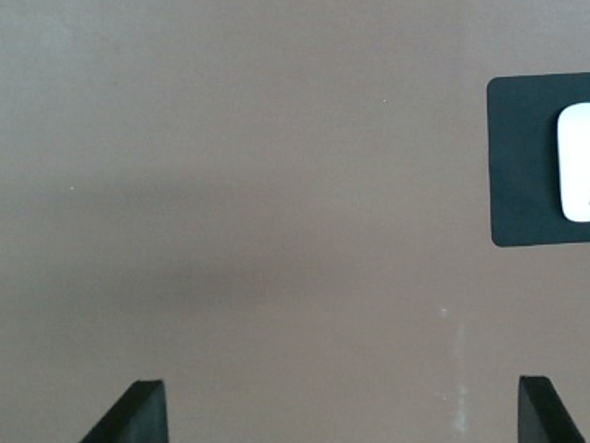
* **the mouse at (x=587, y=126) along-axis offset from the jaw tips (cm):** 38.9
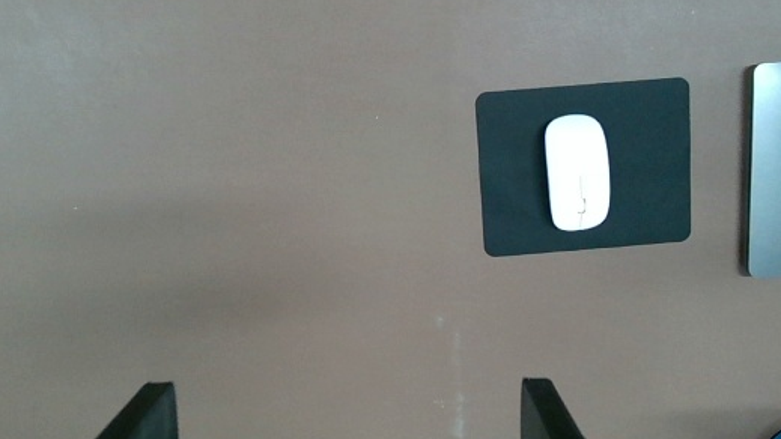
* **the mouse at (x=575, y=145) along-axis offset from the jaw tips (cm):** 39.2
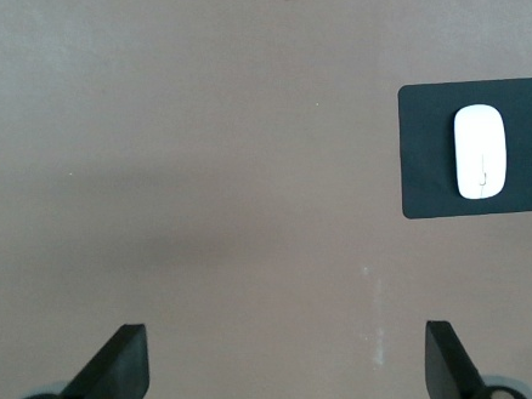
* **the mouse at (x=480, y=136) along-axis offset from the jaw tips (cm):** 38.7
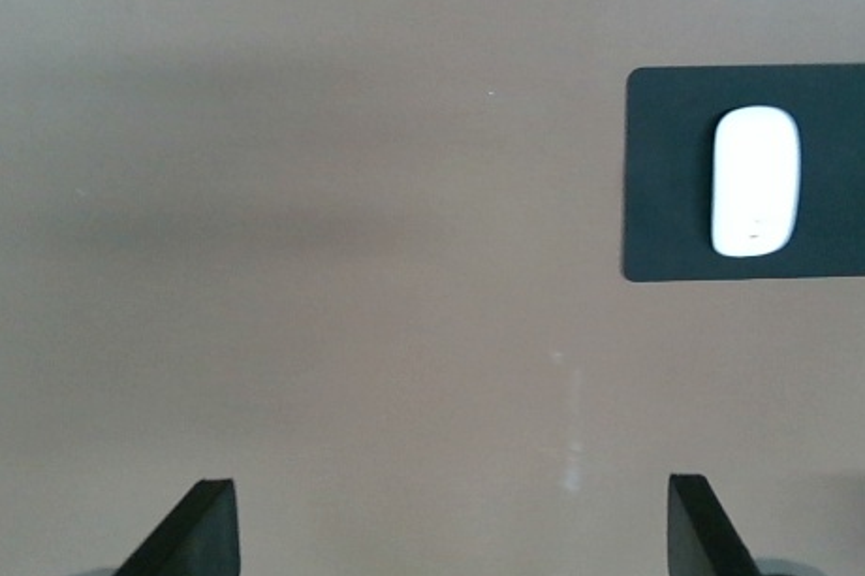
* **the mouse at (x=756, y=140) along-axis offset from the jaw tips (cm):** 35.6
